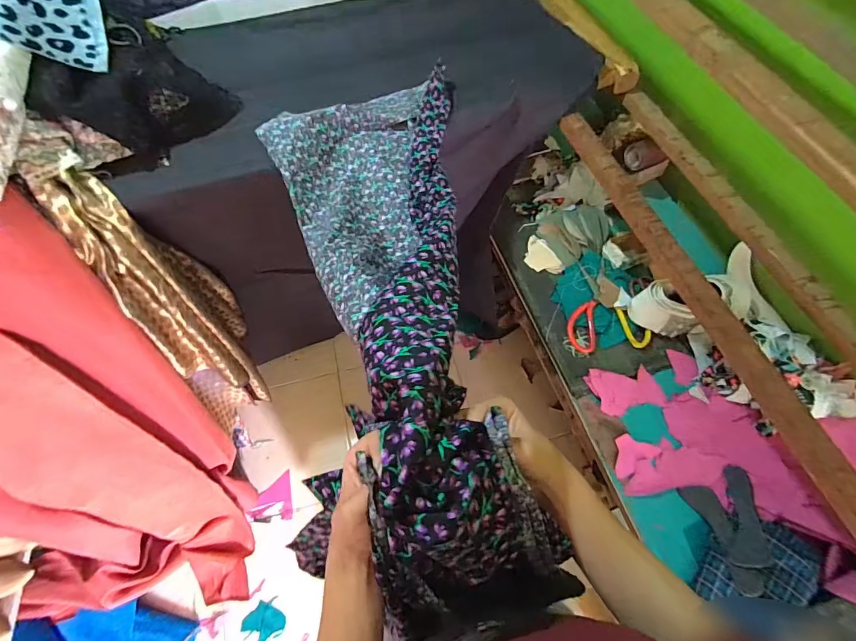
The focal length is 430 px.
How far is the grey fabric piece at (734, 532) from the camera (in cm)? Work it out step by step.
Edge pixels: (706, 486), (761, 596)
Real size: about 18.8 cm
Size in the image = sqrt((761 - 706)^2 + (596 - 486)^2) = 123 px
Distance = focal length * real size / size in the image = 430 * 18.8 / 123 = 65.7 cm
